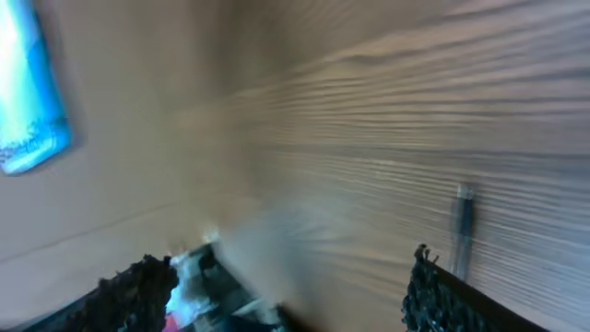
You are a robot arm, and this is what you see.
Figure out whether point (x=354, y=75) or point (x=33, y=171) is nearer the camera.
point (x=354, y=75)
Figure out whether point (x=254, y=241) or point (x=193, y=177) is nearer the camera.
point (x=254, y=241)
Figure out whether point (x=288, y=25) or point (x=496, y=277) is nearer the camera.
point (x=496, y=277)
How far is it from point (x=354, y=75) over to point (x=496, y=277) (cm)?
15.6
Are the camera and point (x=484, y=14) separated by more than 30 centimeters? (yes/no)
No.
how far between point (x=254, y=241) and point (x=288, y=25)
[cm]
36.2
